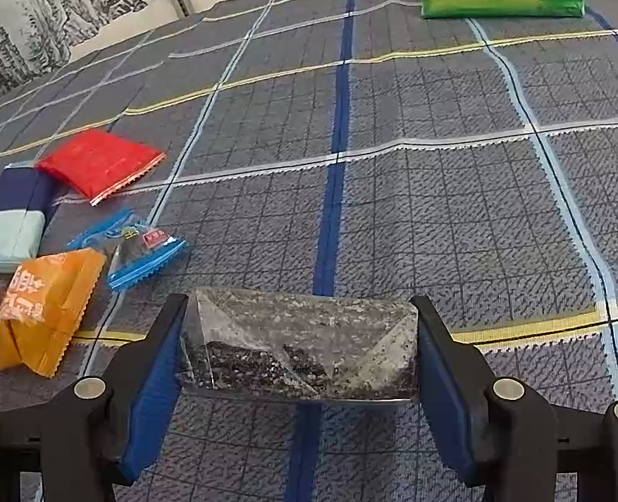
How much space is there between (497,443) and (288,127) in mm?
219

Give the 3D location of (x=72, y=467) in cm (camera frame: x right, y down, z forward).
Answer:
(-3.8, 3.7, 5.8)

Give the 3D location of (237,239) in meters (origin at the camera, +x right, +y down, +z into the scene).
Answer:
(-0.033, -0.005, 0.201)

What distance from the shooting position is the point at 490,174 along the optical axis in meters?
0.18

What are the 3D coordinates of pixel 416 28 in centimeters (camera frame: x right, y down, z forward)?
(8.5, -17.1, 29.9)

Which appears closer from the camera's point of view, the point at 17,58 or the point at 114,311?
the point at 114,311

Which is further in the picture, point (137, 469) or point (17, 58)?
point (17, 58)

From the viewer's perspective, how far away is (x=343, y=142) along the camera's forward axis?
22.7cm

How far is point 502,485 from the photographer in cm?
5.7

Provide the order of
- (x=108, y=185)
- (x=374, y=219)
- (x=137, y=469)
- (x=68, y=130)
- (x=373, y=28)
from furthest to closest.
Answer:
(x=68, y=130), (x=373, y=28), (x=108, y=185), (x=374, y=219), (x=137, y=469)

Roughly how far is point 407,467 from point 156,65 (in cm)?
45.1

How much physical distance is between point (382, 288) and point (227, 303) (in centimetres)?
7.4

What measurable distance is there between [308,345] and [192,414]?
0.237ft

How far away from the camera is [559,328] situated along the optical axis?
0.13 m

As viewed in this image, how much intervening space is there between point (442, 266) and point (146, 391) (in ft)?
0.37

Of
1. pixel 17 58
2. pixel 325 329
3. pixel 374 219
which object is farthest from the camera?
pixel 17 58

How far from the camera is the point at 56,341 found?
17.2 cm

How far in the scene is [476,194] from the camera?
0.18m

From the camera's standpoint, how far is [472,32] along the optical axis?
0.895 feet

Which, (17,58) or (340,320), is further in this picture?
(17,58)

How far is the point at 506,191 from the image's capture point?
171mm

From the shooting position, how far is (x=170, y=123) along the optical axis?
306mm

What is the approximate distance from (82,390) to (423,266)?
124 mm
